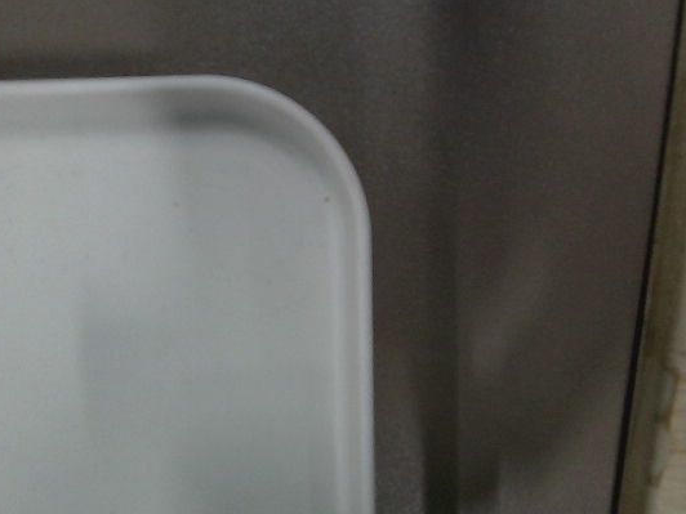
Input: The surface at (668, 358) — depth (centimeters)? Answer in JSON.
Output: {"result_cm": 13.3}
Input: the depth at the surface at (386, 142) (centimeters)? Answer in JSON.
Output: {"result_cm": 14.1}
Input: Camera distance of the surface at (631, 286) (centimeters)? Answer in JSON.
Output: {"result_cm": 14.6}
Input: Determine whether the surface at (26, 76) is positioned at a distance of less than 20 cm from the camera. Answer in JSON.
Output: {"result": true}
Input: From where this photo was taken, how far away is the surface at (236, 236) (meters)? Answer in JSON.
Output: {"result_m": 0.143}
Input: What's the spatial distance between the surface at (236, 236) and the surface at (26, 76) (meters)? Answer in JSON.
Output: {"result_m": 0.061}
